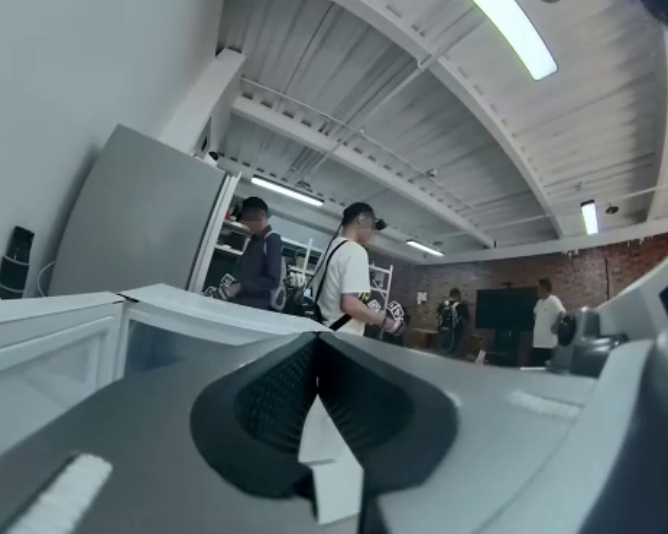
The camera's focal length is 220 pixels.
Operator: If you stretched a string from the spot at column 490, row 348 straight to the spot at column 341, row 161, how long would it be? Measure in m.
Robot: The distance from the spot at column 490, row 348 to the spot at column 341, row 161 is 3.88 m.
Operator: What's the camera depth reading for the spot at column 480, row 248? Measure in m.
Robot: The depth at the spot at column 480, row 248 is 4.30 m.
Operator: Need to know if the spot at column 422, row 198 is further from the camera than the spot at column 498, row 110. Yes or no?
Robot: yes
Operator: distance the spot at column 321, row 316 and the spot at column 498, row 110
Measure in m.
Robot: A string stretched from the spot at column 321, row 316 to the spot at column 498, row 110 would measure 2.31 m.
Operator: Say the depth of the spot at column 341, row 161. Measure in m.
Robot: The estimated depth of the spot at column 341, row 161 from the camera is 2.49 m.
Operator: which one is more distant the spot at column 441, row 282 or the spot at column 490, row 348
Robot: Depth comparison of the spot at column 441, row 282 and the spot at column 490, row 348: the farther is the spot at column 441, row 282.
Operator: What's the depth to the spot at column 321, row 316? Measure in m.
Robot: The picture puts the spot at column 321, row 316 at a depth of 1.15 m.
